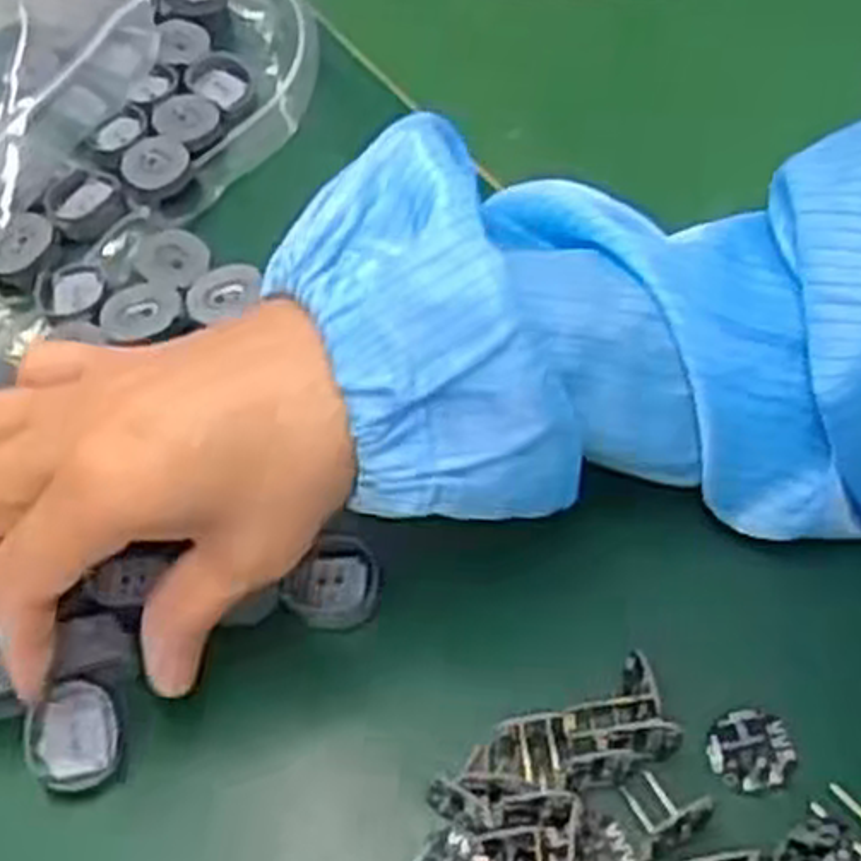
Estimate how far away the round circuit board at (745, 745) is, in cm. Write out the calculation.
Opposite edges: (705, 750), (796, 751)
Real size ~ 2.6 cm
Size in pixels = sqrt((796 - 705)**2 + (751 - 750)**2) = 91 px
Focal length ~ 1300 px
Distance = focal length * real size / size in pixels = 1300 * 2.6 / 91 = 37.1 cm
